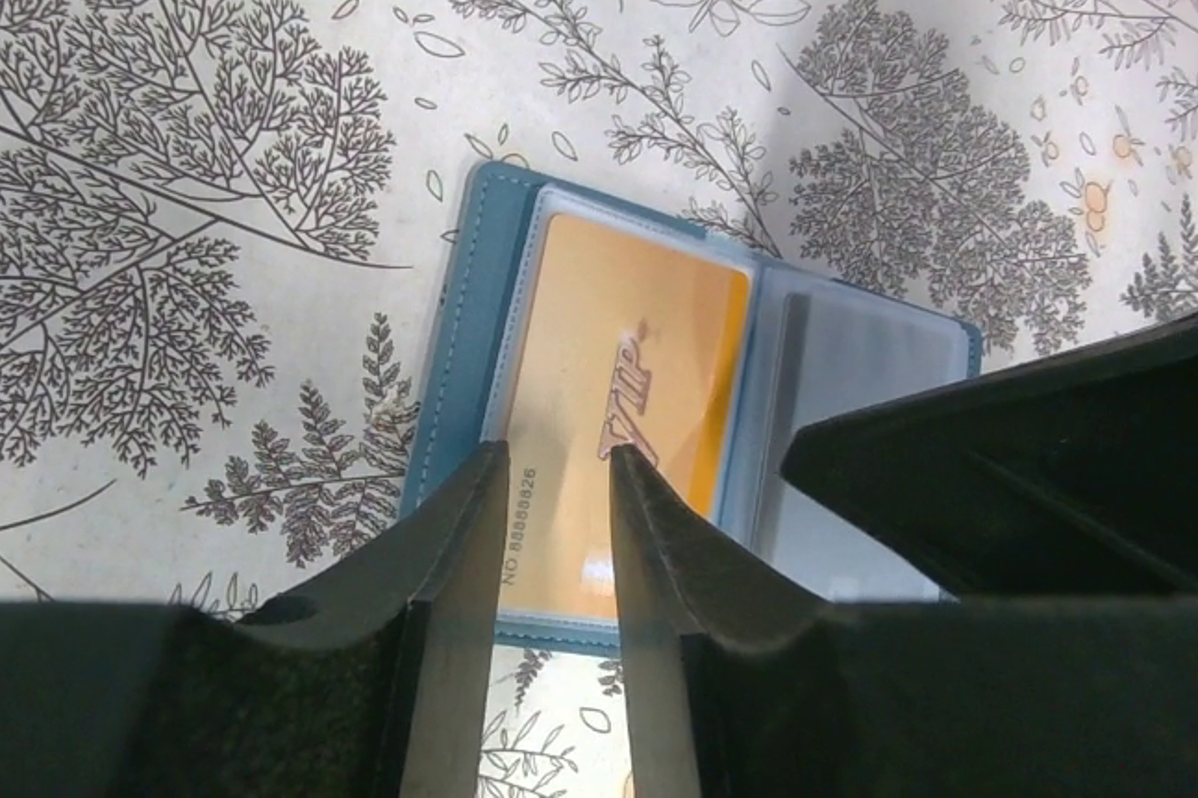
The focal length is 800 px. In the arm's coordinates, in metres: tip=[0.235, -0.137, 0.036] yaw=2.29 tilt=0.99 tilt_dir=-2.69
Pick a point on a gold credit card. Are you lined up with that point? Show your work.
Gold credit card: pixel (630, 352)
Where the gripper would land if lowered straight down: (521, 456)
Gap right in the image ~ 0.025 m
Gap up in the image ~ 0.023 m
Image right, in the arm's axes = (cos(yaw), sin(yaw)) = (cos(2.29), sin(2.29)) = (-0.659, 0.752)
Image up, in the arm's axes = (-sin(yaw), cos(yaw)) = (-0.752, -0.659)
Move = gap right * image right + gap up * image up = 0.025 * (-0.659, 0.752) + 0.023 * (-0.752, -0.659) = (-0.034, 0.004) m
Goal = tip + move = (0.235, -0.137) + (-0.034, 0.004) = (0.201, -0.133) m
Length of the move = sqrt((-0.034)**2 + 0.004**2) = 0.034 m
Lined up (within 0.02 m)? 0.034 >= 0.02, so no
